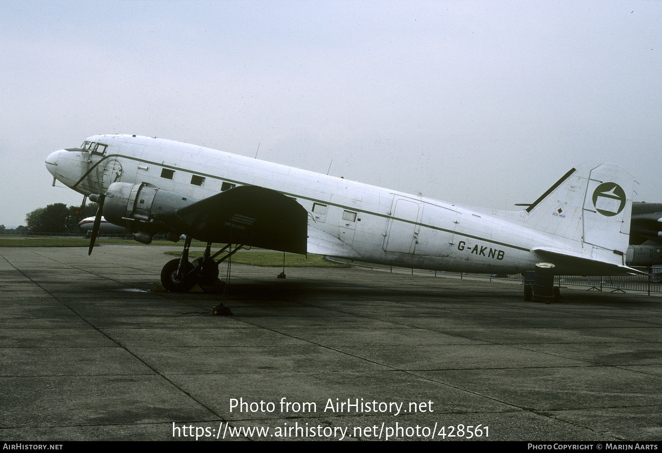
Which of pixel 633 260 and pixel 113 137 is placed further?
pixel 633 260

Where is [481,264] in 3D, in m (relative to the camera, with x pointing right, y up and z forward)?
(4.78, -1.20, 15.82)

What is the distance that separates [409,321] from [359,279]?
1245cm

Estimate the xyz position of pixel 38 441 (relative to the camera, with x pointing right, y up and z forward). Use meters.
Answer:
(-2.11, -1.55, 3.60)

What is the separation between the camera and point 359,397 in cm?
508

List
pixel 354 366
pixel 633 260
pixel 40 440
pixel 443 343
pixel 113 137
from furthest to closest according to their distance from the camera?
pixel 633 260 → pixel 113 137 → pixel 443 343 → pixel 354 366 → pixel 40 440

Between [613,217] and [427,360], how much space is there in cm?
1185

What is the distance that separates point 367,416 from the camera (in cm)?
451

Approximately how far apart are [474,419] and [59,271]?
807 inches

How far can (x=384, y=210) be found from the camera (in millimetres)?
15680

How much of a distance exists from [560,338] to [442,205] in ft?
24.7

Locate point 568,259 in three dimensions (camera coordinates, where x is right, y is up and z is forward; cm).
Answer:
(737, -104, 1553)

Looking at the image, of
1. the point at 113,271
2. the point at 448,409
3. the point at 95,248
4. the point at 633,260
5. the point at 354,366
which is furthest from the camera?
the point at 95,248

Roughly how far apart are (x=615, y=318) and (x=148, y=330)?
1096 centimetres

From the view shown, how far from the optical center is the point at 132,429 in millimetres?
3941

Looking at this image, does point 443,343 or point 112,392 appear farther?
point 443,343

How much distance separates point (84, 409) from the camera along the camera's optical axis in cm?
433

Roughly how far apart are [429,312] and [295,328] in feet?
14.3

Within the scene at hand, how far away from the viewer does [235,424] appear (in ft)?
13.8

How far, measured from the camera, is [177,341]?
7609mm

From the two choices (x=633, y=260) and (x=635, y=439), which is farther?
(x=633, y=260)

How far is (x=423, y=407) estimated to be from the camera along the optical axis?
4.81 metres

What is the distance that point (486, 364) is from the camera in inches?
266
